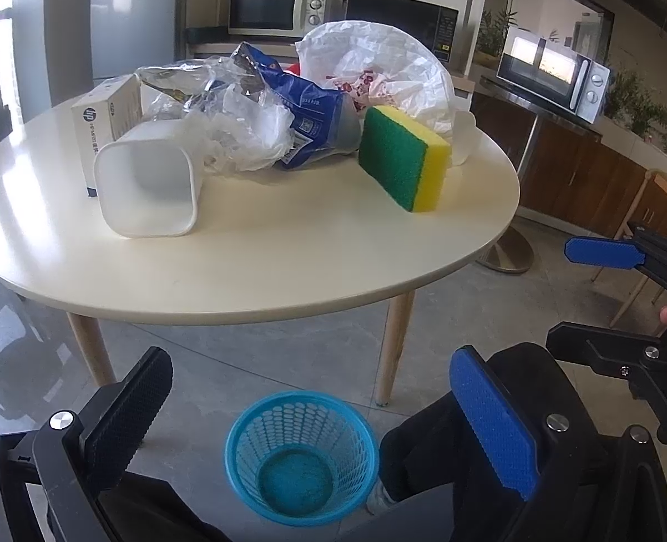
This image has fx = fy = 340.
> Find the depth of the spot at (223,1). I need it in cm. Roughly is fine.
Approx. 116 cm
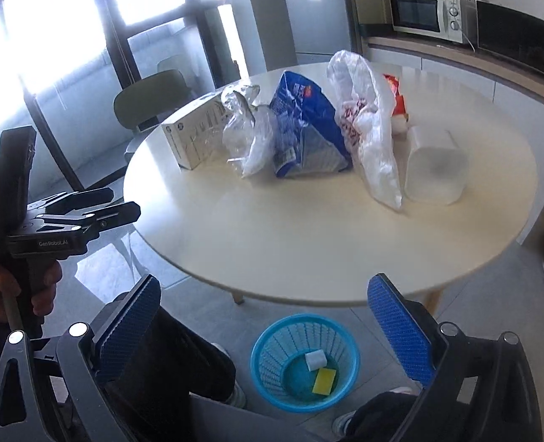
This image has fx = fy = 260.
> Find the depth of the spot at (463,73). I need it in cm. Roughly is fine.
Approx. 74 cm
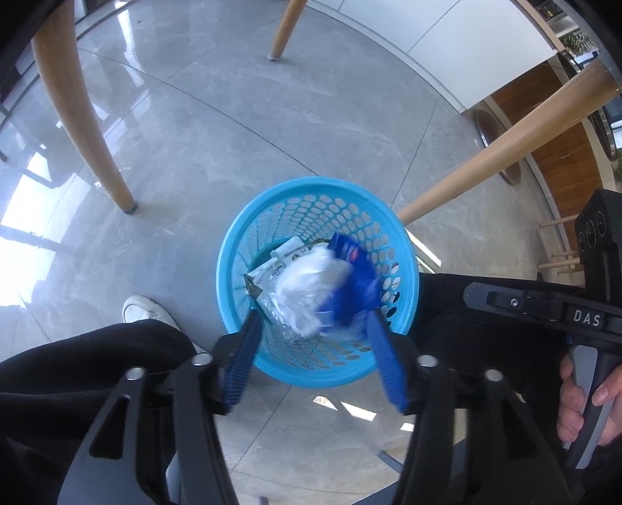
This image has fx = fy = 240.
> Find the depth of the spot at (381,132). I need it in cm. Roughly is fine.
Approx. 67 cm
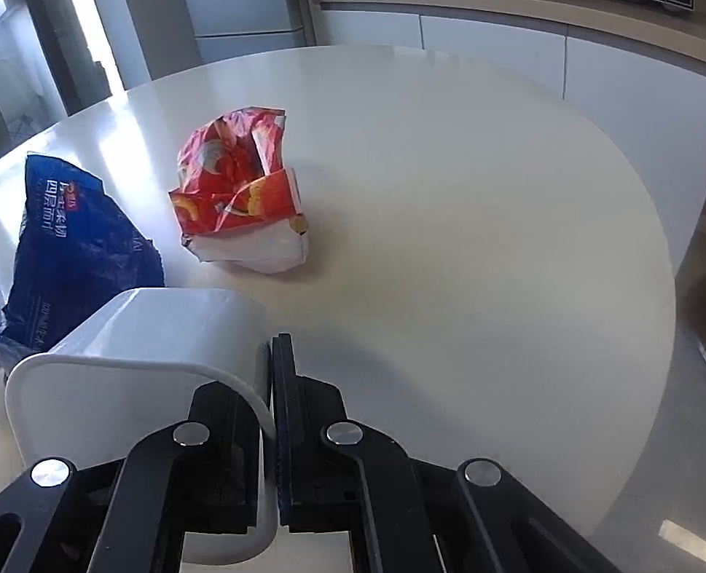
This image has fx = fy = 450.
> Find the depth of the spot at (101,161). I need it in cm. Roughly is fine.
Approx. 41 cm
